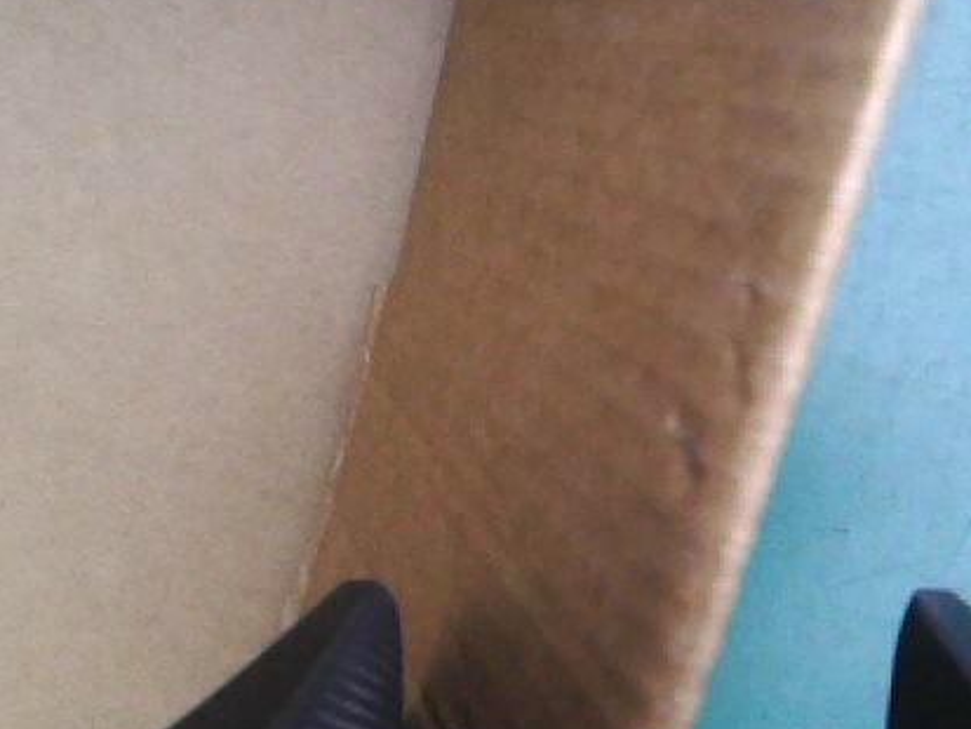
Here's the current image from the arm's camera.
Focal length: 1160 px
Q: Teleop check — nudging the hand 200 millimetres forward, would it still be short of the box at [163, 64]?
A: no
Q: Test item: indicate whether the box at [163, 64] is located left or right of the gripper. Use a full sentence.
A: In this image, the box at [163, 64] sits on the gripper's left.
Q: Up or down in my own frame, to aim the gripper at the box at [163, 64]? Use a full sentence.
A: In gripper coordinates, pointing straight at the box at [163, 64] requires the gripper to move up.
